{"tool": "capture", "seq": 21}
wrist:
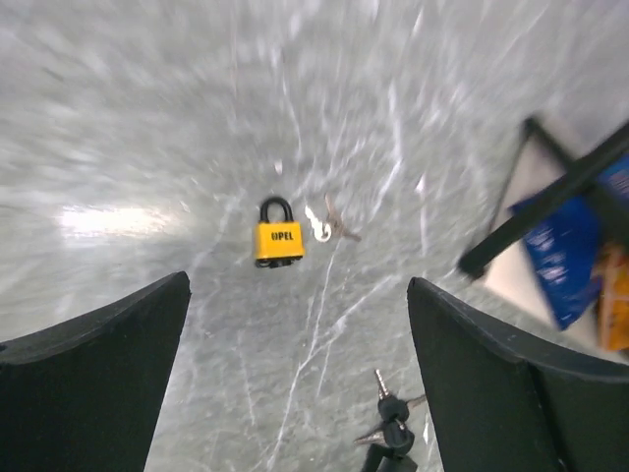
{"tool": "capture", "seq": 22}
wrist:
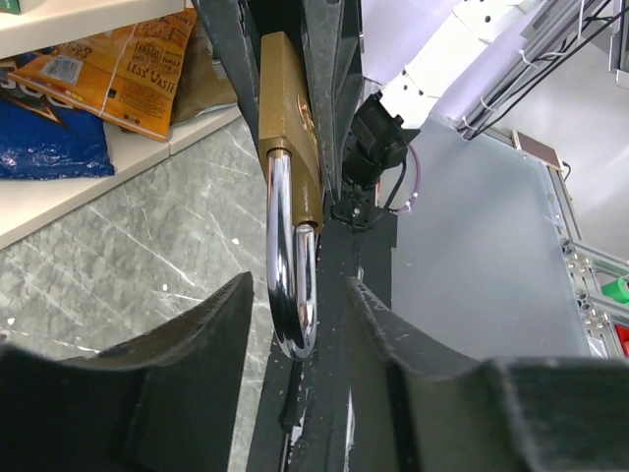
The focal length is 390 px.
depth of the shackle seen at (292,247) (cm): 11.9
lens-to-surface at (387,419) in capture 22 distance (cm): 5.8
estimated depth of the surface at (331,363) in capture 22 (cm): 45.9
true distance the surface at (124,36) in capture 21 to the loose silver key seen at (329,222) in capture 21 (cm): 26.6
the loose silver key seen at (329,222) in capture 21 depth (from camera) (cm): 42.2
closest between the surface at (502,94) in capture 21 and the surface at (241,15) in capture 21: surface at (241,15) in capture 21
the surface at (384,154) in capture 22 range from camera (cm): 53.3
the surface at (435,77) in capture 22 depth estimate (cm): 46.3
